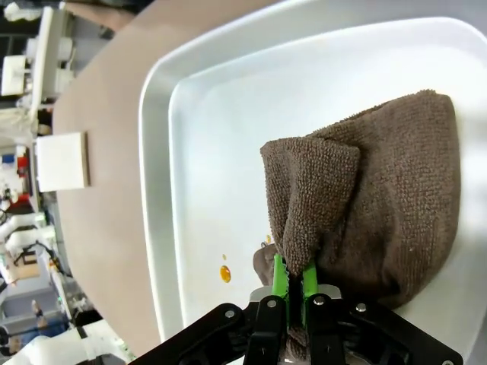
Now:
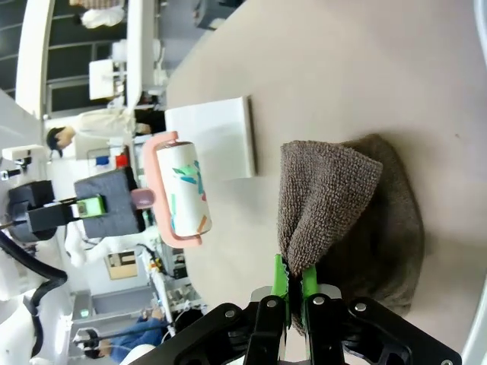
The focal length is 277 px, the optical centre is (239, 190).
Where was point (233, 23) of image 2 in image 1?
[85, 74]
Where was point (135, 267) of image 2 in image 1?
[36, 267]
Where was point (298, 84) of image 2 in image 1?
[103, 131]
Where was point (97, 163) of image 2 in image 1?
[3, 161]
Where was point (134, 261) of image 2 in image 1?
[35, 261]
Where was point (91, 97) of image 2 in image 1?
[3, 93]
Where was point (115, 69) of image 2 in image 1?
[27, 66]
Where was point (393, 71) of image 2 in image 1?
[131, 132]
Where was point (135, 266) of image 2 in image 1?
[37, 266]
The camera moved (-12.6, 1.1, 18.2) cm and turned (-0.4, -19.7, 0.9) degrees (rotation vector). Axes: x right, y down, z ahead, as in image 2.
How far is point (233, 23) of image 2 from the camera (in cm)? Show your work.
Match in image 1: (85, 74)
Lens distortion: too large to triangulate
Estimated depth: about 34.7 cm
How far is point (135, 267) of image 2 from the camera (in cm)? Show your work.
Match in image 1: (36, 267)
Lens distortion: too large to triangulate
Estimated depth: about 281.7 cm
